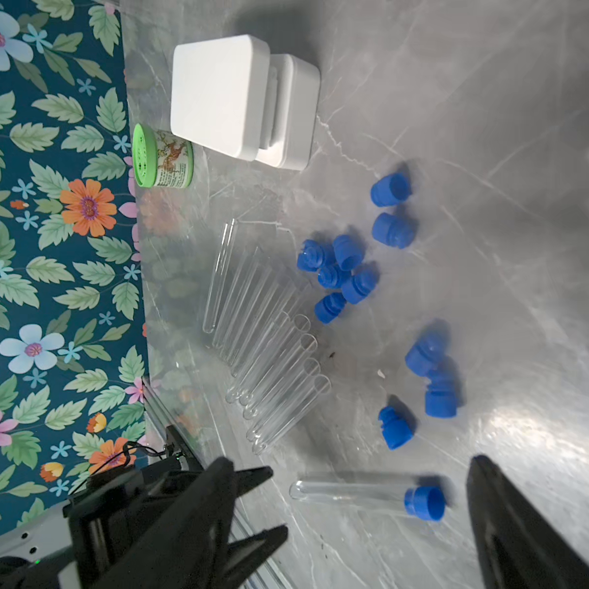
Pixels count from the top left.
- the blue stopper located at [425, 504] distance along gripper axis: 0.048m
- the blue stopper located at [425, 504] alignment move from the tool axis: Right: 0.044m, then down: 0.089m
